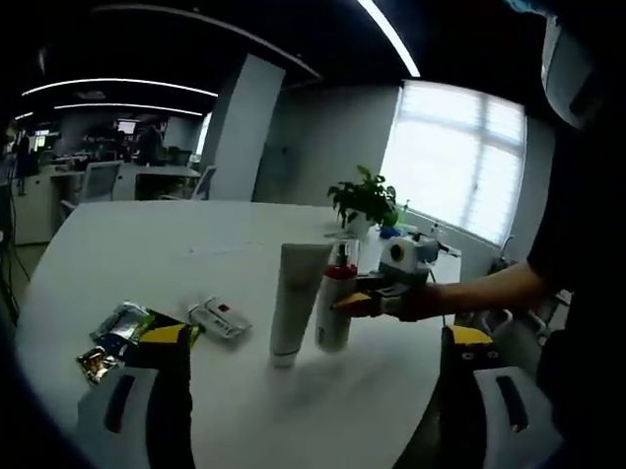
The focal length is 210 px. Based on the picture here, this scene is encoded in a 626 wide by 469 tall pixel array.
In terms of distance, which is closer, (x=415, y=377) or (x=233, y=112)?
(x=415, y=377)

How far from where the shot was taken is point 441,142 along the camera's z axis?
1.987 meters

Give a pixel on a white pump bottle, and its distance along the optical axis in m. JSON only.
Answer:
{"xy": [335, 303], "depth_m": 0.232}

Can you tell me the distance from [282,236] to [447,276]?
0.752m

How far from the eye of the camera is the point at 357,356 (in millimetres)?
300

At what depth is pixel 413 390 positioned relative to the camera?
0.756 ft

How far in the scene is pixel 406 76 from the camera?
207.9 cm

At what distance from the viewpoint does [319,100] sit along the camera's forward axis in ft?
9.976

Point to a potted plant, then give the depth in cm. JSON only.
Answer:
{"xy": [364, 200], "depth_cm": 100.6}

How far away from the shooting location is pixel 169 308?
0.277 m

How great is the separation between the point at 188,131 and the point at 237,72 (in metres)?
3.552

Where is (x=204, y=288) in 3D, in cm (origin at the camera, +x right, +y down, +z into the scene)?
(-21.7, 10.7, 36.7)

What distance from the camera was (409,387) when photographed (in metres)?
0.237

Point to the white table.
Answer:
(135, 255)

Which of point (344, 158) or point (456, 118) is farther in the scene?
point (344, 158)

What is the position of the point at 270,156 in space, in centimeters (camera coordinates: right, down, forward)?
(-82.4, -151.6, 378.9)

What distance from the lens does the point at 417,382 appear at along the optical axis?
0.811 ft

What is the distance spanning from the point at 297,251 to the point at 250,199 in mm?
3188

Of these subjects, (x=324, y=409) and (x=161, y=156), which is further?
(x=161, y=156)

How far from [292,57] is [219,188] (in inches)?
87.67

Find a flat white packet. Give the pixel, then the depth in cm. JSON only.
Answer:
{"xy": [220, 319], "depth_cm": 26.9}

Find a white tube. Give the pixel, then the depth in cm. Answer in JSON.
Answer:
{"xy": [291, 300], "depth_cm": 21.1}
